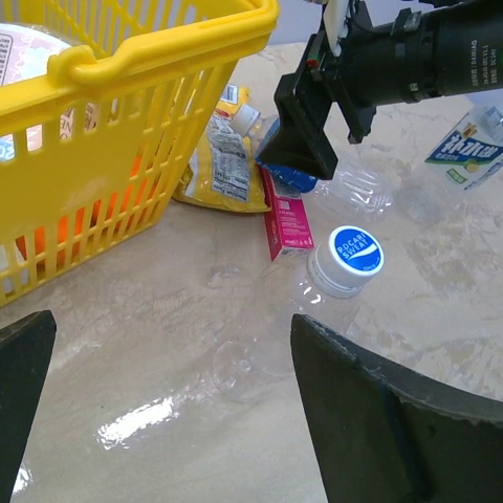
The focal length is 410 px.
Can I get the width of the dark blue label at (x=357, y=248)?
around 2.4 cm
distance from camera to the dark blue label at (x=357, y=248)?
around 20.0 cm
